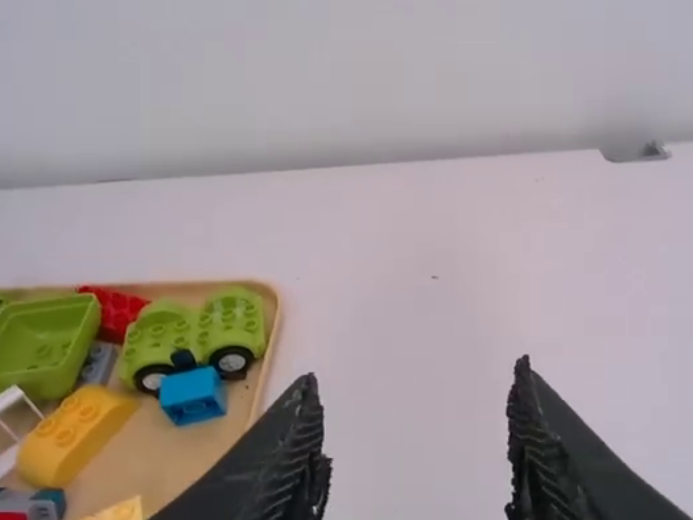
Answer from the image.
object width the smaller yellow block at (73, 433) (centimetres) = 3.5
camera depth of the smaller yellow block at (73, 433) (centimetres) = 29.9
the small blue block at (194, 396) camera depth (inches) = 12.2
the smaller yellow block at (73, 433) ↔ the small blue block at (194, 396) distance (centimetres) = 7.1
